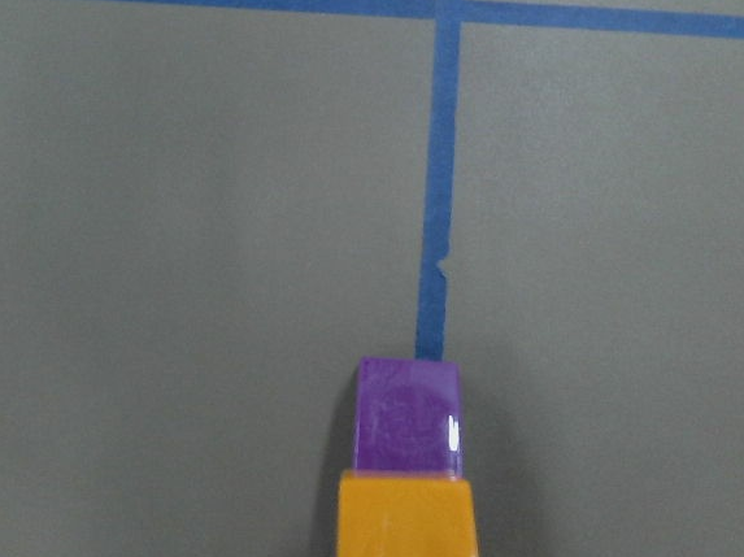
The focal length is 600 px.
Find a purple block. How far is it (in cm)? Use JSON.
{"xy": [407, 399], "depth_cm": 18.0}
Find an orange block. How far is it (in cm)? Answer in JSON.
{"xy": [407, 529], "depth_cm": 14.7}
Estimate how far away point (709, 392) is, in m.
0.202
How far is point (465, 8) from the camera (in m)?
0.235
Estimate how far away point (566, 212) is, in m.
0.216
